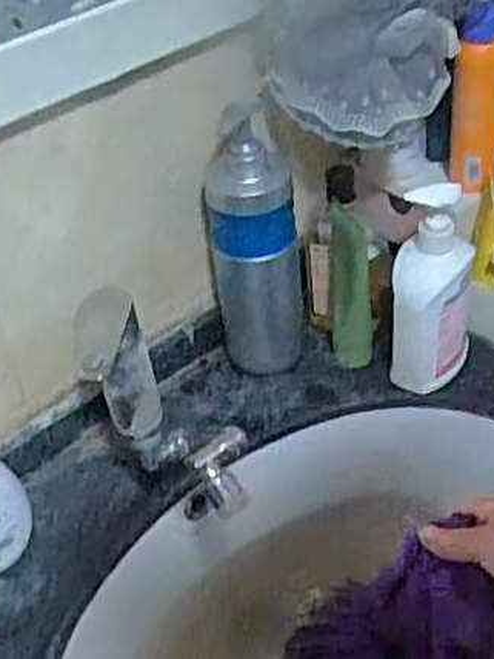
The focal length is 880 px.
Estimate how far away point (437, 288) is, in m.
0.75
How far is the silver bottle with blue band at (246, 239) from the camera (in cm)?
79.2
